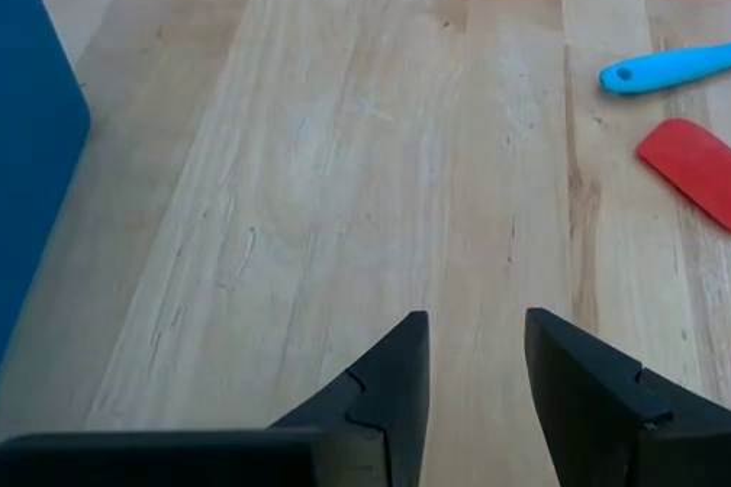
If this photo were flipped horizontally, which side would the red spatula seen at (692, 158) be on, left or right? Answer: left
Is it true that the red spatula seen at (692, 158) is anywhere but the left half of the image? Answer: yes
